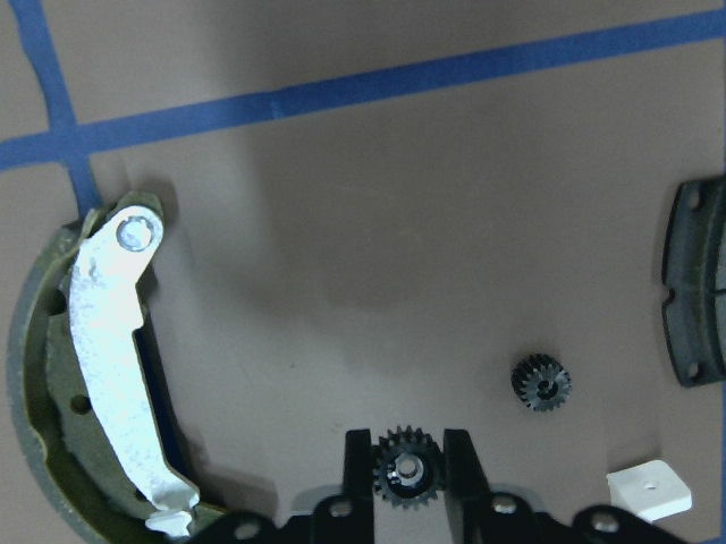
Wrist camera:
measured depth of the surface at (294, 296): 19.4 centimetres
the surface at (25, 189)–the surface at (324, 349) distance: 11.6 centimetres
dist the surface at (706, 116) to the surface at (294, 296): 16.6 centimetres
measured depth of the surface at (706, 116): 19.3 centimetres
